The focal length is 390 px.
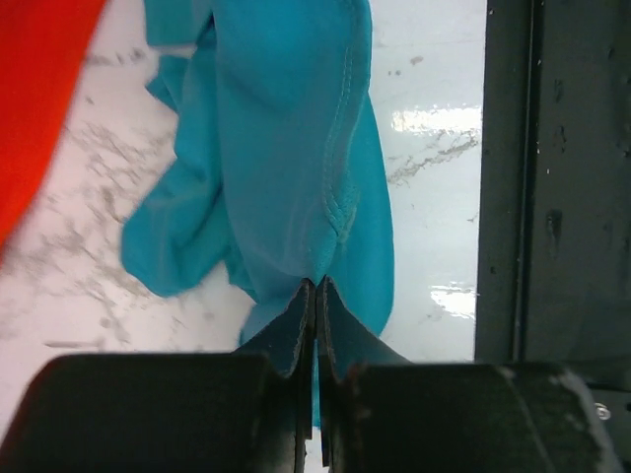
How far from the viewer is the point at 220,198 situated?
10.44 inches

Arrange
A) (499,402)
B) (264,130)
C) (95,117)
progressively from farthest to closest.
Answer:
(95,117), (264,130), (499,402)

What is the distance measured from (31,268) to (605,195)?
46.6cm

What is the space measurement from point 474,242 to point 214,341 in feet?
0.717

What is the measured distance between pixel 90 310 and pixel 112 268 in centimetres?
4.5

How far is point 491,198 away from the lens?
0.909ft

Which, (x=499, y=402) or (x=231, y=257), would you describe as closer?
(x=499, y=402)

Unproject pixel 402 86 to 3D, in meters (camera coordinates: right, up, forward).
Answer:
(0.059, 0.110, 0.280)

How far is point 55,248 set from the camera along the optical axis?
1.112ft

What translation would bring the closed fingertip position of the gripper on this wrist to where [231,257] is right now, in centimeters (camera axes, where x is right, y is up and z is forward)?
(-6.5, 0.4, 13.8)

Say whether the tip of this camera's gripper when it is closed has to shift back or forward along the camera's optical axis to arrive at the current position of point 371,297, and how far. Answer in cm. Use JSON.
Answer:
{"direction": "forward", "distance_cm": 11.5}

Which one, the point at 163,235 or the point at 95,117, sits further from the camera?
the point at 95,117

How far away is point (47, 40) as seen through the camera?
32.2cm

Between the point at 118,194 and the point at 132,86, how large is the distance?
0.297 ft

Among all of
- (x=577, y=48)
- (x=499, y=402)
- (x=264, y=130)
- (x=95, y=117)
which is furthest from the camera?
(x=95, y=117)

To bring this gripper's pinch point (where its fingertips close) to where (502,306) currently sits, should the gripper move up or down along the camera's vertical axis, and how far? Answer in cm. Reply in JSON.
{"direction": "down", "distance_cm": 3.2}

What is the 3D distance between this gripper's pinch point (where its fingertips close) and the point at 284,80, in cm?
11.1

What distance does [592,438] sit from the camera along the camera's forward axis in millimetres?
30

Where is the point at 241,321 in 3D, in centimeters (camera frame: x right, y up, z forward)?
(-6.5, -6.8, 31.2)

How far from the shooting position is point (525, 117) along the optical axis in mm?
271

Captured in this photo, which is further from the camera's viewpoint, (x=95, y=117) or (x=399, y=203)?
(x=95, y=117)

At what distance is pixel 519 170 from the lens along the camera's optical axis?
0.898 ft

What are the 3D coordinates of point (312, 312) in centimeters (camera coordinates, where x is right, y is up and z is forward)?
(-0.3, -2.1, 10.8)

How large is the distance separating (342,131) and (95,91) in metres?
0.268

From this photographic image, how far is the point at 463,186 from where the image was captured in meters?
0.277

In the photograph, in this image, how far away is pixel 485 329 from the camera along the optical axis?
283 millimetres

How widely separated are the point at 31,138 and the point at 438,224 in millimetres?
350
